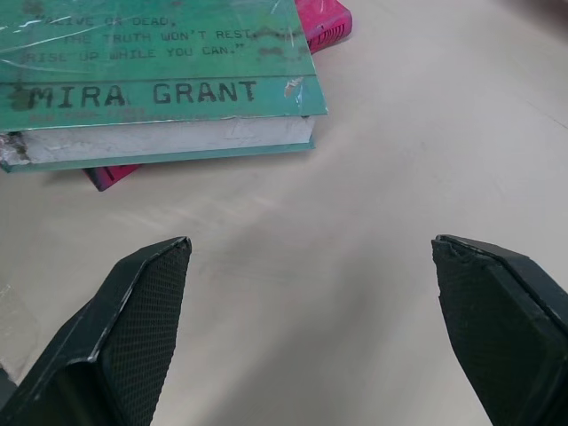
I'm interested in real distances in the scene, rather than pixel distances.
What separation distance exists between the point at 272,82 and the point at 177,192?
0.074m

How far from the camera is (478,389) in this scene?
7.5cm

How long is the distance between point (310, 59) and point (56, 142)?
0.130 metres

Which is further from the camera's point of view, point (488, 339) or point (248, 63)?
point (248, 63)

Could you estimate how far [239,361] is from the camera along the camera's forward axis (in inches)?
5.59

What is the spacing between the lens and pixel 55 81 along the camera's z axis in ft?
0.500

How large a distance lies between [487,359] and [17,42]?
0.216m

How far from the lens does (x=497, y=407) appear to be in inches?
2.70

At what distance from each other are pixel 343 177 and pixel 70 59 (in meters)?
0.147

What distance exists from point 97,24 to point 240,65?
74 millimetres

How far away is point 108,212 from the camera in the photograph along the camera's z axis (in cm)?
17.0

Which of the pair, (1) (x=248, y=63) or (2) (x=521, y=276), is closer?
(2) (x=521, y=276)

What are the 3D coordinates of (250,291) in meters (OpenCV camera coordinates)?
(-0.013, 0.036, 0.159)

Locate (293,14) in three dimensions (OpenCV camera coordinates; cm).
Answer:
(0.8, -11.5, 20.0)

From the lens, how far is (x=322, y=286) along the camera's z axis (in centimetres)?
16.4

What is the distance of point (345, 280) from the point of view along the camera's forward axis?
0.165 meters

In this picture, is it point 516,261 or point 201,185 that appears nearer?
point 516,261

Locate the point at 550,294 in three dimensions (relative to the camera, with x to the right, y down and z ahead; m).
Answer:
(0.050, 0.015, 0.063)

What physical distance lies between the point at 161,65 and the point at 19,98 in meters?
0.062

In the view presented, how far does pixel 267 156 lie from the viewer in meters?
0.198

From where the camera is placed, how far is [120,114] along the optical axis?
5.88 inches
